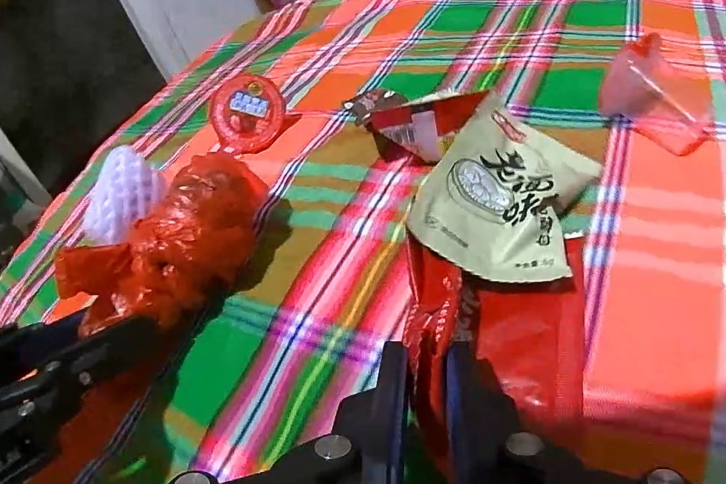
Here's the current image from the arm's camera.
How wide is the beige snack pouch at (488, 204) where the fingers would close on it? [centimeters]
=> Around 5.1 cm
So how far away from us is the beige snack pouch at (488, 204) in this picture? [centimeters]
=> Around 15.6 cm
